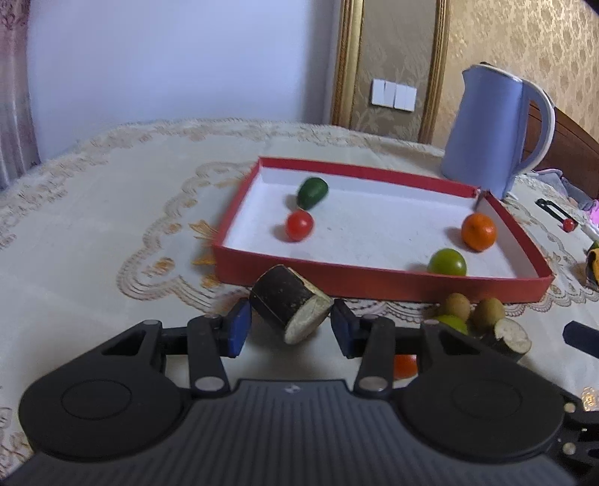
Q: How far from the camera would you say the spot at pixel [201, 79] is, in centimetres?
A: Roughly 81.5 cm.
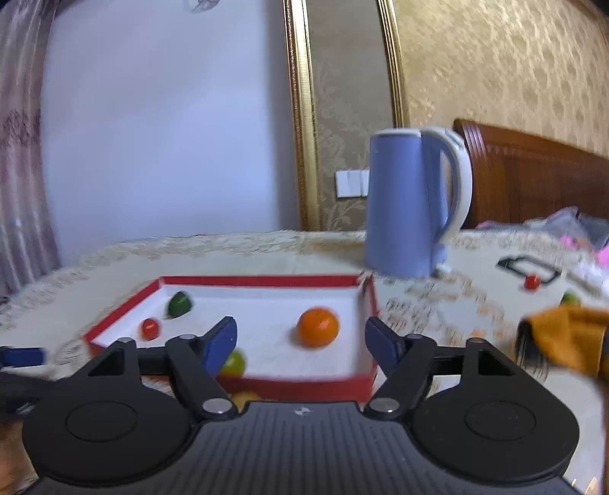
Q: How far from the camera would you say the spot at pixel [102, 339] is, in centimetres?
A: Roughly 28.2 cm.
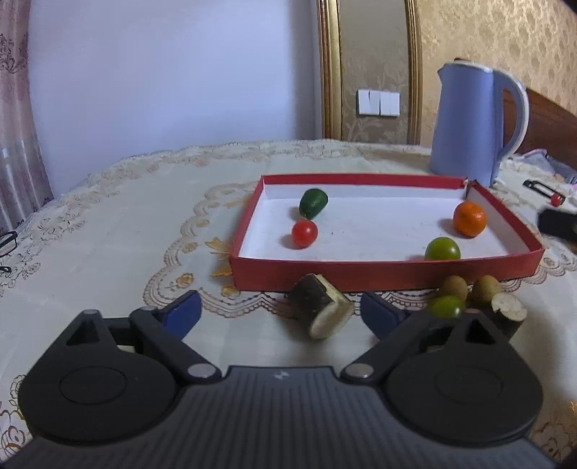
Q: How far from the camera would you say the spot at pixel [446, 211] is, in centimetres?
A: Roughly 32.0 cm.
